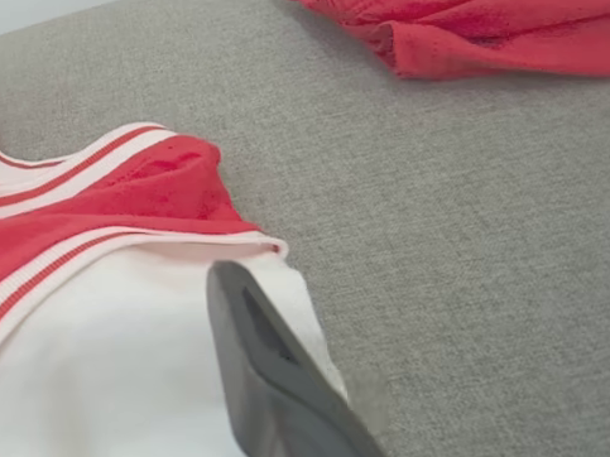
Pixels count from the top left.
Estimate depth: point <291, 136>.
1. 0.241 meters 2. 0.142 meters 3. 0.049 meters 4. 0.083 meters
1
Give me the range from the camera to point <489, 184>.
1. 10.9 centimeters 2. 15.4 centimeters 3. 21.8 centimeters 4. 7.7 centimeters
3
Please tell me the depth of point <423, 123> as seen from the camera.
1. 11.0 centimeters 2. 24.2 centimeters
2
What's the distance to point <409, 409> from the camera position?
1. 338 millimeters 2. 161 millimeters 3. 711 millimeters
2
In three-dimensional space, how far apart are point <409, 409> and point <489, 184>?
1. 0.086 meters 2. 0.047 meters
1
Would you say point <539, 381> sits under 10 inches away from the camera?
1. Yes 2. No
1
